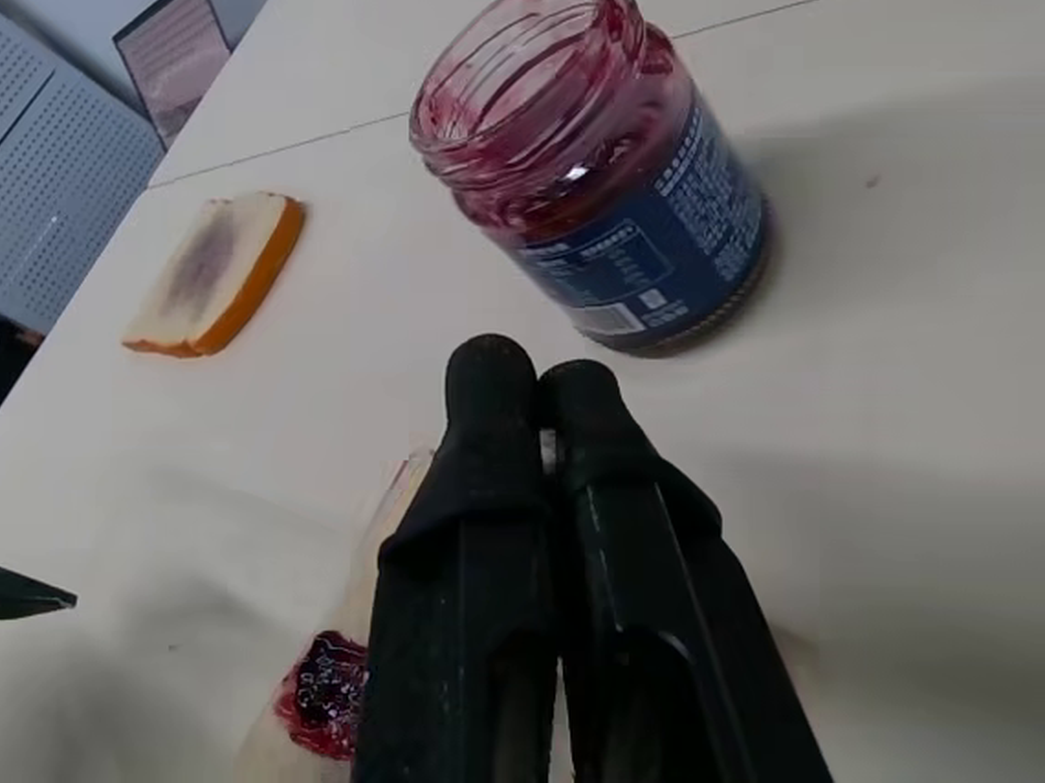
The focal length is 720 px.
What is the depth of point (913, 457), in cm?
13.9
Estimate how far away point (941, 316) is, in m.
0.150
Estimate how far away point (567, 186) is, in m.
0.149
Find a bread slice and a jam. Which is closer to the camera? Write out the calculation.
Bread slice: pixel (213, 286), depth ~ 39.5 cm
Jam: pixel (571, 136), depth ~ 14.5 cm
Comparison: 14.5 < 39.5
Closer: jam
